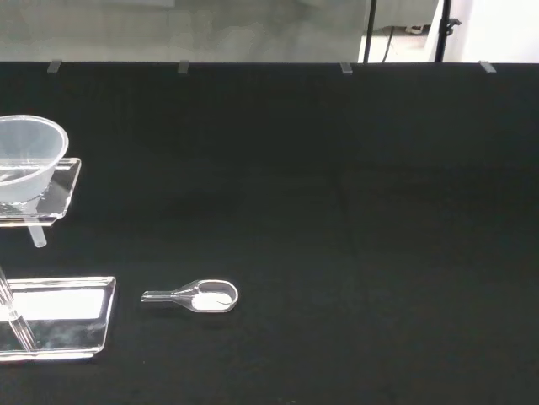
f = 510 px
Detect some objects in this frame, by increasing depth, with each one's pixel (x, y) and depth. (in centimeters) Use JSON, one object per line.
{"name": "clear rectangular tray", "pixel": [51, 205], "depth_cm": 42.1}
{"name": "translucent plastic funnel", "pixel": [31, 148], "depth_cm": 45.2}
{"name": "clear rectangular tray", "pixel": [66, 317], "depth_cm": 55.5}
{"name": "clear plastic scoop", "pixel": [208, 295], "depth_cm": 57.8}
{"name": "black metal stand", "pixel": [446, 24], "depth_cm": 128.1}

